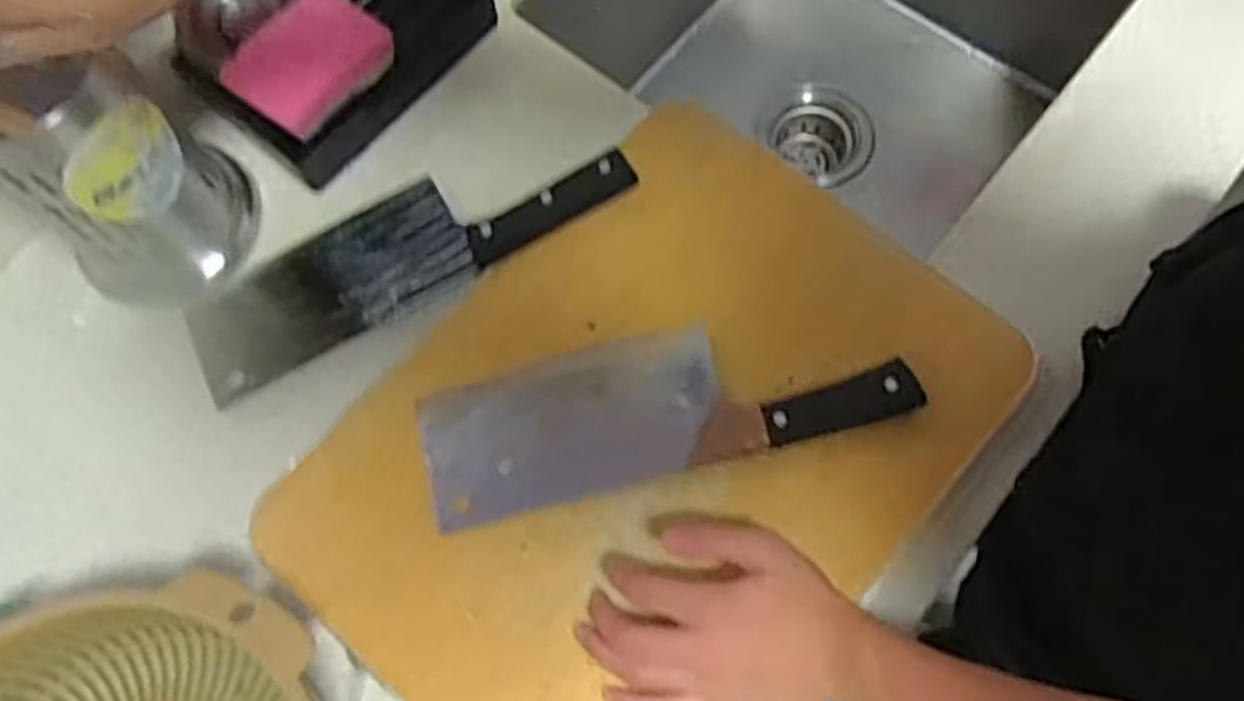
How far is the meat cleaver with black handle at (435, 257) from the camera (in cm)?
58.2
